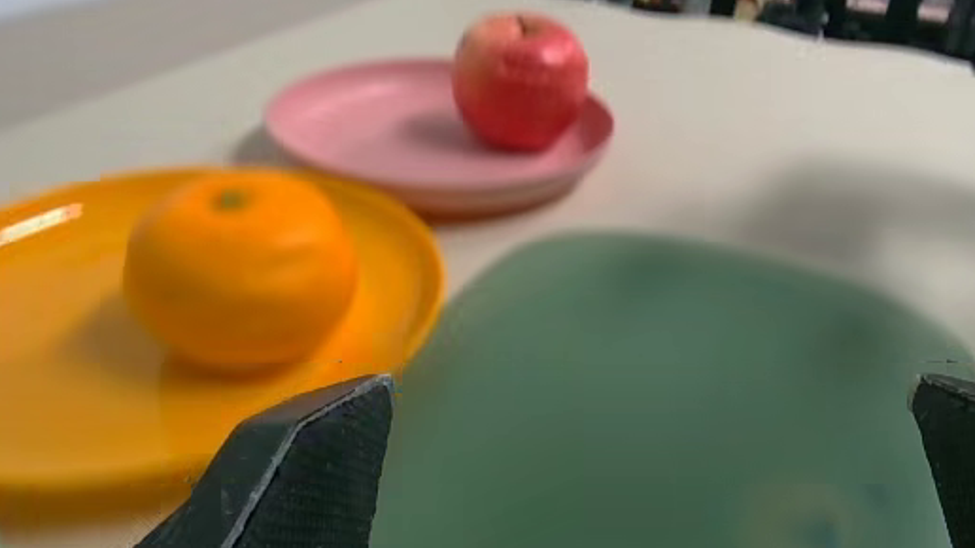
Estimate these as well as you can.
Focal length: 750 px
Q1. Which way would a fan aimed from the apple at the orange at (x=240, y=261) push the air, left or right as seen by the camera?
A1. Left

Q2. If you read the image row by row starting at the bottom edge, which of the apple or the orange at (x=240, y=261) comes up first?
A2. The orange

Q3. From the camera's view, would pushing the orange at (x=240, y=261) on its right side make it slide toward the apple?
A3. No

Q4. Moving at the same steady speed straight from the camera, which could the gripper reach first, the orange at (x=240, y=261) or the apple?
A4. The orange

Q5. Suppose a sound pulse were emitted from the camera. Which would it hit later, the orange at (x=240, y=261) or the apple?
A5. The apple

